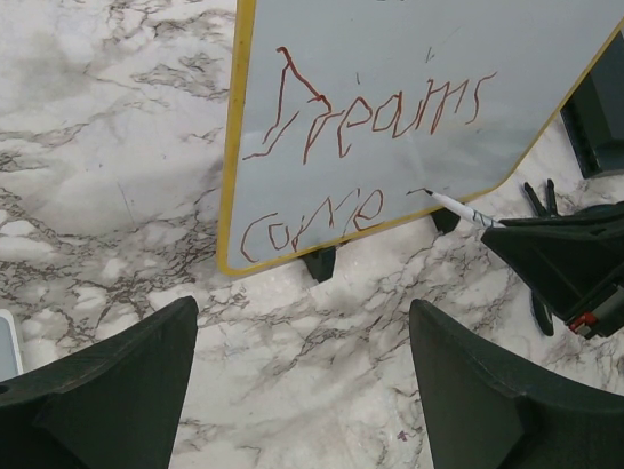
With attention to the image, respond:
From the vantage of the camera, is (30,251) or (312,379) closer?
(30,251)

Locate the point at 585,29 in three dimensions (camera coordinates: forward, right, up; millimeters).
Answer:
(299, 184, 138)

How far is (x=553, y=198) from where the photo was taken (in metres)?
0.492

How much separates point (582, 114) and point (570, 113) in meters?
0.022

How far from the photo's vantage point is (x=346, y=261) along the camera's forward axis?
373mm

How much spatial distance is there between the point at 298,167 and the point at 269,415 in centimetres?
17.8

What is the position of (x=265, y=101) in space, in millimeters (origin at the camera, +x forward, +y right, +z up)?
(203, -21, 59)

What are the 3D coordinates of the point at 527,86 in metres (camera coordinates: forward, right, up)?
(0.320, 0.155, 0.106)

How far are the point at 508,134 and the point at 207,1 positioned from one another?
0.275 m

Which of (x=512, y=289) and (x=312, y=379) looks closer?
(x=312, y=379)

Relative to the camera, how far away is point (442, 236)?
1.385 feet

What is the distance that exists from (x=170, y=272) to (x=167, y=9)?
0.712 feet

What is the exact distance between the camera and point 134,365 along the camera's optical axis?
99mm

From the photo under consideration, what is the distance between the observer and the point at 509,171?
1.368ft

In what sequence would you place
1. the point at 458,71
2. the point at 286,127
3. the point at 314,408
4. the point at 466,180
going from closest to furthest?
1. the point at 286,127
2. the point at 458,71
3. the point at 314,408
4. the point at 466,180

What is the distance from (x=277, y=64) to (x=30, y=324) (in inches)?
8.58

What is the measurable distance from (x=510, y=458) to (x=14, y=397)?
0.080 meters

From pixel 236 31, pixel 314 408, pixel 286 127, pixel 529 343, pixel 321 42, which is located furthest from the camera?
pixel 529 343

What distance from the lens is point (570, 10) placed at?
27.7cm

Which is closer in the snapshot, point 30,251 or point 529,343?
point 30,251

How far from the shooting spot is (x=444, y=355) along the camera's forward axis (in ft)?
0.350

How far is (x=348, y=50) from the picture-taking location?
8.24 inches

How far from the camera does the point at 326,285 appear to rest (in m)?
0.360
